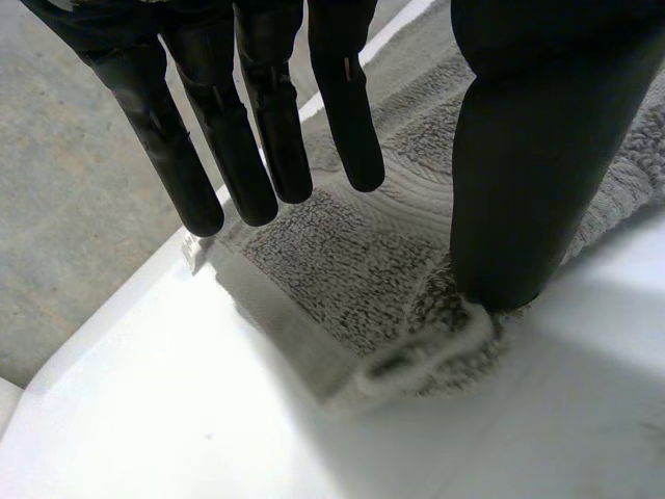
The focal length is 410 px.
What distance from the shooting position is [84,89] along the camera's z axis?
0.496 m

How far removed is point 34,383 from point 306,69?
550 millimetres

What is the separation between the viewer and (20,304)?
0.507 meters

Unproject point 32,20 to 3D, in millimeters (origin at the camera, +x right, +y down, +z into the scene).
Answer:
(-344, -266, 463)

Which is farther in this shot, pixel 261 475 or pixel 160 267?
pixel 160 267

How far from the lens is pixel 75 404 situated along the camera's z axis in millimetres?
314

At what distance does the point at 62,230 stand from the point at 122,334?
0.239m

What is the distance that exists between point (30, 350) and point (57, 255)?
129 mm

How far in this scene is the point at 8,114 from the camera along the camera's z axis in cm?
46.9

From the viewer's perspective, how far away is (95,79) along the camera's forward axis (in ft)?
1.638

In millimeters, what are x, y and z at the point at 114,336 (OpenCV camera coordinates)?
(-199, 76, 369)

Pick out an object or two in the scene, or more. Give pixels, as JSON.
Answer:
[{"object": "towel", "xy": [353, 270]}]

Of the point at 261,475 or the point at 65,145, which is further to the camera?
the point at 65,145

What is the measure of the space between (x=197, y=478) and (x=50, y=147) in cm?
48.9

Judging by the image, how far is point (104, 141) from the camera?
51.6 centimetres

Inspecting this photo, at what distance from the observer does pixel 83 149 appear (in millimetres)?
507

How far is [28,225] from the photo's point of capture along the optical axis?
0.496 metres
